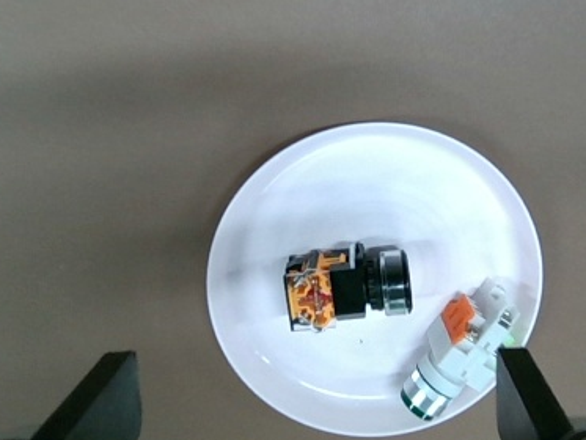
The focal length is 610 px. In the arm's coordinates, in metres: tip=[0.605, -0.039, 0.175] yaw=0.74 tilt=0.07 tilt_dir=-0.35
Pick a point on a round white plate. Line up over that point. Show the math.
Round white plate: pixel (401, 184)
Spot straight below the gripper: (324, 191)
Gap right in the image ≈ 0.042 m
Gap up in the image ≈ 0.003 m
Image right, in the arm's axes = (cos(yaw), sin(yaw)) = (cos(0.74), sin(0.74)) = (0.738, 0.674)
Image up, in the arm's axes = (-sin(yaw), cos(yaw)) = (-0.674, 0.738)
Move = gap right × image right + gap up × image up = 0.042 × (0.738, 0.674) + 0.003 × (-0.674, 0.738) = (0.029, 0.031) m
Target = tip + move = (0.605, -0.039) + (0.029, 0.031) = (0.634, -0.008) m
Length of the move = √(0.029² + 0.031²) = 0.042 m
Lined up to begin with (within 0.02 m)? 0.042 ≥ 0.02, so no
